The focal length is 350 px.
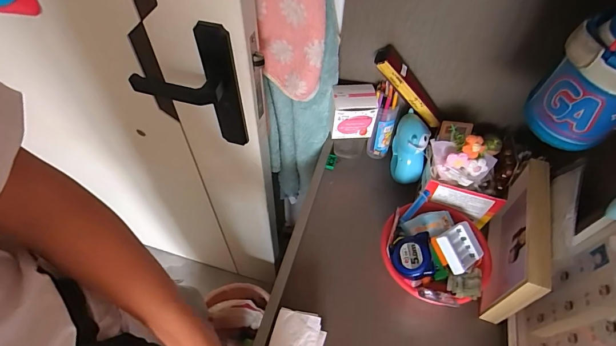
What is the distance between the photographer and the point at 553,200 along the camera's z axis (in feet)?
1.617

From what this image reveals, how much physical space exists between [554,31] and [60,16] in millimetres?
717

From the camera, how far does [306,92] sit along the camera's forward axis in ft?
1.950

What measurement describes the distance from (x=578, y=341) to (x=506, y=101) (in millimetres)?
369

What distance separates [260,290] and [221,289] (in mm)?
107

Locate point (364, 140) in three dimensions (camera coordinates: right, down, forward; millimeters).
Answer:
(119, -68, 739)

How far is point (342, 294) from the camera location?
1.975ft

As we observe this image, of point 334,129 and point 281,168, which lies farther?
point 281,168

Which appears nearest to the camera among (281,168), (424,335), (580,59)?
(580,59)

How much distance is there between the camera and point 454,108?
0.638 metres

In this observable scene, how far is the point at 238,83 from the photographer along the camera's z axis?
517mm

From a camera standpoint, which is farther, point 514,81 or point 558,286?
point 514,81

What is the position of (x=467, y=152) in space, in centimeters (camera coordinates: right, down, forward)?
(25.0, -3.3, 54.6)

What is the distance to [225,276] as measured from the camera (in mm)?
1229

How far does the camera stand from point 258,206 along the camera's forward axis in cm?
77.9

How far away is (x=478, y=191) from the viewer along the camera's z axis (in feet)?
1.907

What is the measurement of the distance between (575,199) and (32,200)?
60.7 centimetres

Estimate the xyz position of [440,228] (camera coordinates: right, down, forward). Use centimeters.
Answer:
(22.2, 9.2, 58.1)

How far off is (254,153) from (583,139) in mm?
476

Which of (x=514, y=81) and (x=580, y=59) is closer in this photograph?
(x=580, y=59)

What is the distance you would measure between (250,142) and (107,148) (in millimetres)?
348

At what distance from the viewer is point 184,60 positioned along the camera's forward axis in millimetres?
512

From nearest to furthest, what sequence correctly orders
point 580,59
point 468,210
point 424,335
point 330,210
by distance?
point 580,59, point 424,335, point 468,210, point 330,210
